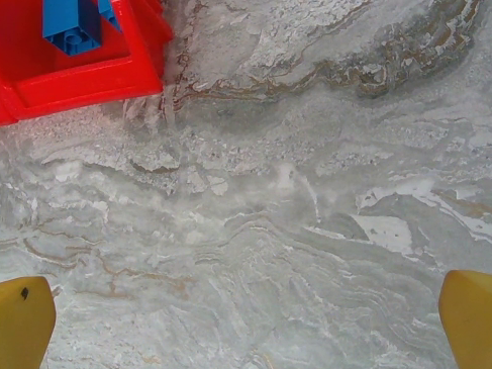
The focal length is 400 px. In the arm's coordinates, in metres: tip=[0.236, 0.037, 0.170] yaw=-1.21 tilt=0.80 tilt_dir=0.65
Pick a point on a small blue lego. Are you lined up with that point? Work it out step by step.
Small blue lego: pixel (72, 16)
Where the gripper would land if lowered straight down: (320, 280)
Offset right in the image ~ -0.168 m
Offset up in the image ~ 0.193 m
Image right, in the arm's axes = (cos(yaw), sin(yaw)) = (cos(-1.21), sin(-1.21)) = (0.353, -0.936)
Image up, in the arm's axes = (-sin(yaw), cos(yaw)) = (0.936, 0.353)
Move = offset right * image right + offset up * image up = -0.168 * (0.353, -0.936) + 0.193 * (0.936, 0.353) = (0.121, 0.225) m
New position = tip + move = (0.236, 0.037) + (0.121, 0.225) = (0.357, 0.262) m
Length of the move = sqrt(0.121**2 + 0.225**2) = 0.255 m
Lined up (within 0.02 m)? 0.255 >= 0.02, so no
